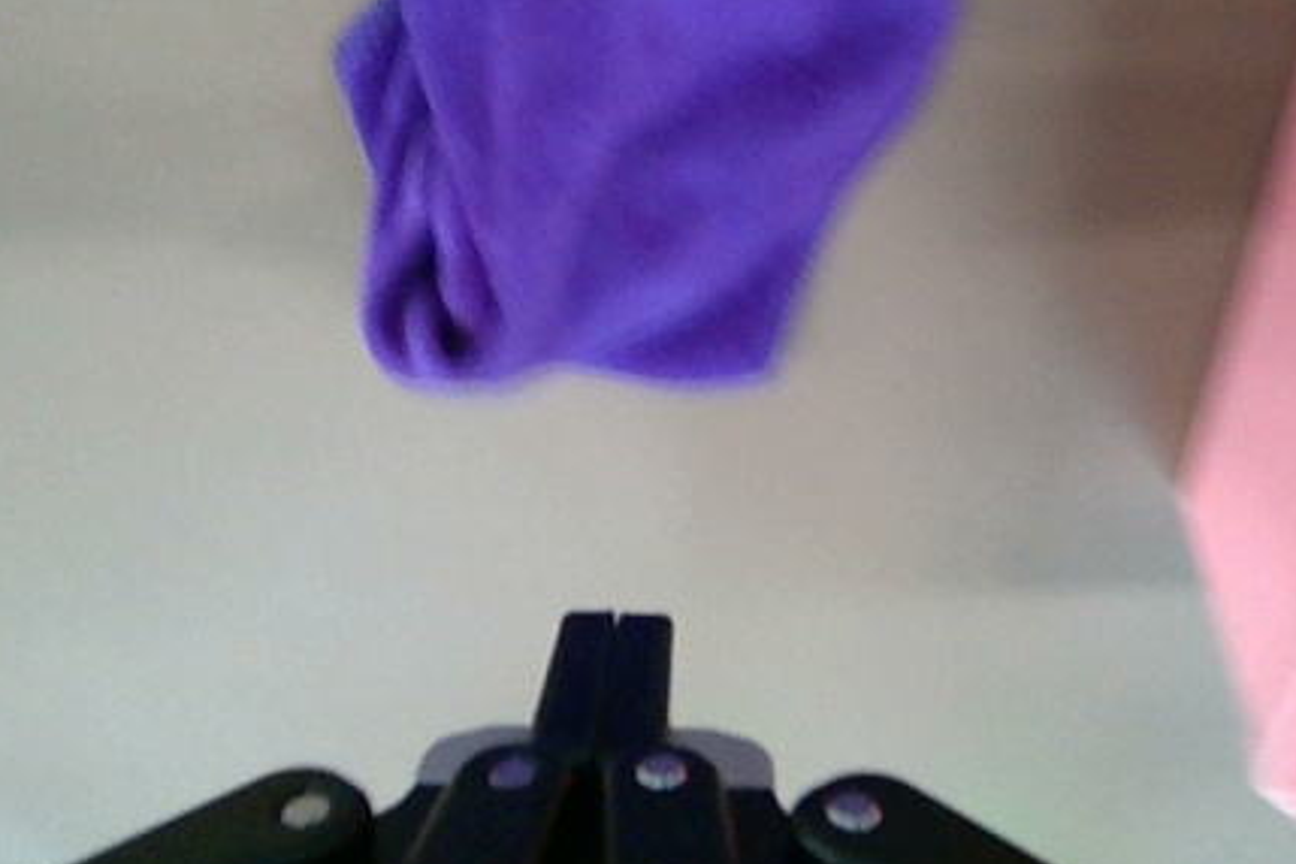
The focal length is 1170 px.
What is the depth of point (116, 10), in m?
0.28
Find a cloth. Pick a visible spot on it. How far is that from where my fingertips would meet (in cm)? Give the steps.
Where the fingertips would meet: pixel (622, 684), depth ~ 16.4 cm
Cloth: pixel (635, 43), depth ~ 27.0 cm
Forward = object depth - fingertip depth = 27.0 - 16.4 = 10.6 cm
Right of the fingertips ~ -0.4 cm
Down from the fingertips ~ -10.9 cm
Straight-line distance = sqrt(forward**2 + right**2 + down**2) = sqrt(10.6**2 + (-0.4)**2 + (-10.9)**2) = 15.2 cm
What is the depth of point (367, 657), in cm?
43.2
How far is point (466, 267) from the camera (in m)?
0.28
